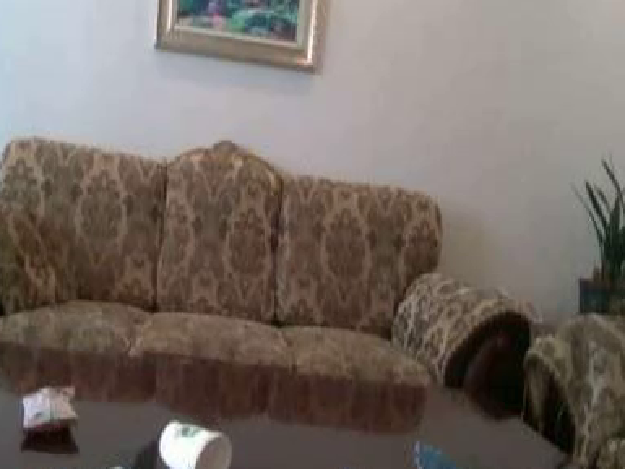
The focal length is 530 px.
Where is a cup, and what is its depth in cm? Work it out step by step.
Position in the image: (195, 451)
Edges: (159, 440), (228, 467)
Apparent size = √((228 - 159)² + (467 - 440)²) = 74 px
Actual size ≈ 12.1 cm
Distance = focal length · actual size / apparent size = 530 · 12.1 / 74 = 86.7 cm
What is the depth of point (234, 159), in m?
2.480
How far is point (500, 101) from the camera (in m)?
2.758
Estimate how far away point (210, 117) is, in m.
2.679
